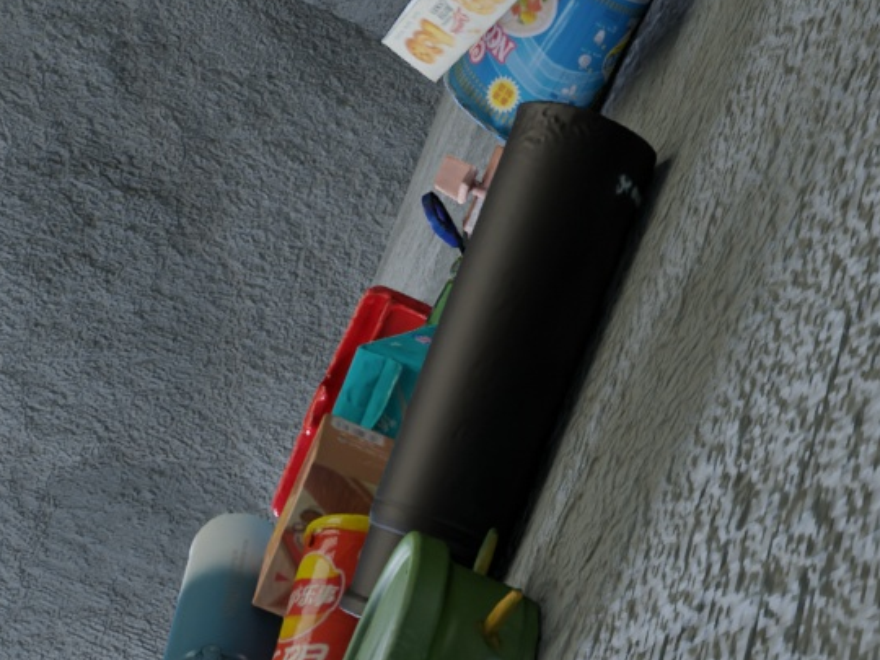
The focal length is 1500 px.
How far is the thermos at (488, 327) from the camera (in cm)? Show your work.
Edges: (554, 102), (358, 613)
True span across the view ≈ 25.2 cm
Span in the image = √((554 - 358)² + (613 - 102)²) = 547 px
Depth = focal length × true span / span in the image = 1500 × 25.2 / 547 = 69.1 cm
